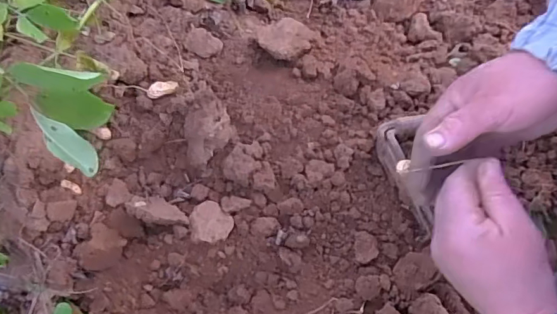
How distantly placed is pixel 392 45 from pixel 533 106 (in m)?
0.324

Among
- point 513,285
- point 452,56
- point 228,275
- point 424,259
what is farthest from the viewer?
point 452,56

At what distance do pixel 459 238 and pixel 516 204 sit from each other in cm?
4.3

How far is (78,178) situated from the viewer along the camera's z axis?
50.8 cm

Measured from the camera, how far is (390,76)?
56.8 centimetres

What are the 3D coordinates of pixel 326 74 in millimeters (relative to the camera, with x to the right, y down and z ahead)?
(60, -102, 564)

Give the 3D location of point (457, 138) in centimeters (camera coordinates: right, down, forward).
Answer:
(11.9, -1.2, 30.3)

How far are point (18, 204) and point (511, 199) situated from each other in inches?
17.84

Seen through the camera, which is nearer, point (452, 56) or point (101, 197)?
point (101, 197)

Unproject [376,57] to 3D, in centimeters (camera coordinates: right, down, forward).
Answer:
(12.6, -12.7, 58.4)

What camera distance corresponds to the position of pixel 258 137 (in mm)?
542

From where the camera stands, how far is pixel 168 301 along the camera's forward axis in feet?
1.732

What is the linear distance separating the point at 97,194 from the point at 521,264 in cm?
42.4

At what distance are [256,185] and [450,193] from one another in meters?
0.259

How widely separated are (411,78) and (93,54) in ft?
1.232

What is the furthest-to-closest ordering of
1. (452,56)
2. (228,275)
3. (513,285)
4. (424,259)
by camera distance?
(452,56), (228,275), (424,259), (513,285)

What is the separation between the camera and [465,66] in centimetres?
56.3

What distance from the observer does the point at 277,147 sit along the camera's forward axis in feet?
1.779

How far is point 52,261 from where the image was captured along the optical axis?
473mm

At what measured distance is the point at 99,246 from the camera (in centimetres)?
48.6

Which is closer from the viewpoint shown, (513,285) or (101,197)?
(513,285)

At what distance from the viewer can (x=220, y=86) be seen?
566mm

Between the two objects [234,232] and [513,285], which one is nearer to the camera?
[513,285]
